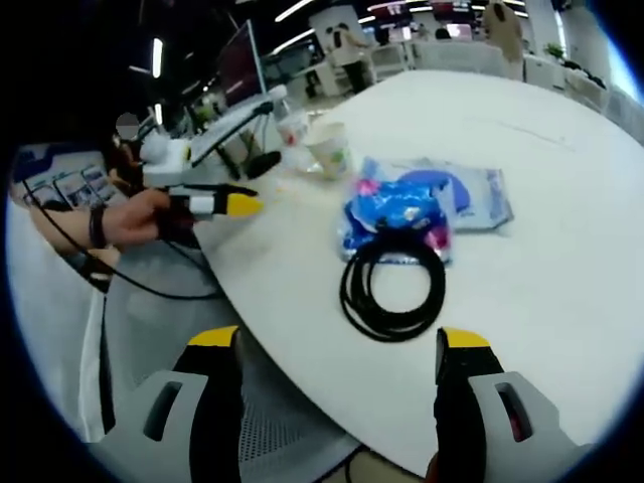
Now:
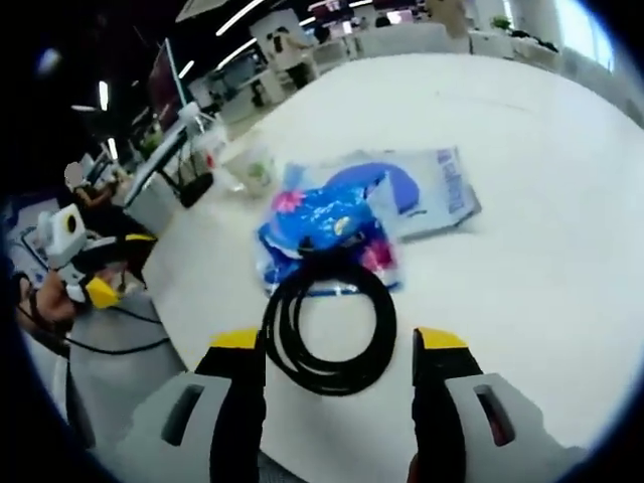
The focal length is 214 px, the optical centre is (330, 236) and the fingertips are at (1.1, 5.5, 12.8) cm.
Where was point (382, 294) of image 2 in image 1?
[438, 267]
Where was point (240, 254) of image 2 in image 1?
[319, 222]
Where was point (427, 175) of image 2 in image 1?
[477, 187]
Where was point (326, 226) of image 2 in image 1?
[400, 211]
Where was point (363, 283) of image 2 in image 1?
[423, 257]
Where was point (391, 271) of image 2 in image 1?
[446, 251]
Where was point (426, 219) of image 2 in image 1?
[473, 220]
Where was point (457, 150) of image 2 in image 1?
[501, 171]
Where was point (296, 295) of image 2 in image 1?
[368, 260]
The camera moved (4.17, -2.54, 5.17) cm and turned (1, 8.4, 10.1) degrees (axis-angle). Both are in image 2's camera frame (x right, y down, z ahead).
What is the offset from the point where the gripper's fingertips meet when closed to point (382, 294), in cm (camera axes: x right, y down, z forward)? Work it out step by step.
In image 1: (438, 267)
Lens distortion: small
With the camera's turn undone = (438, 267) rotated by (-1, -8.4, -10.1) degrees = (405, 253)
Shift in y = 253 − 294 = -41 px
Pixels from centre = 253 − 236 = 17 px
Depth = (focal length × move down − pixels from centre × move ahead) / shift = (214 × (-2.54) − 17 × 5.17) / (-41) = (-543.56 − 87.89) / (-41) = -631.45 / (-41) = 15.4 cm
Right of the camera ≈ 3.9 cm
Down from the camera ≈ 4.4 cm
From the fingertips = (right, down, depth) − fingertips = (3.9, 4.4, 15.4) − (1.1, 5.5, 12.8) = (2.8, -1.1, 2.6) cm
Between the fingers? no
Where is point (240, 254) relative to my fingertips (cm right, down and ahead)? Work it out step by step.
In image 1: (319, 222)
Lens distortion: too large to triangulate
Depth ≈ 24.3 cm
Right of the camera ≈ -10.9 cm
Down from the camera ≈ 2.2 cm
From the fingertips = (right, down, depth) − fingertips = (-10.9, 2.2, 24.3) − (1.1, 5.5, 12.8) = (-12.0, -3.3, 11.5) cm
Between the fingers? no
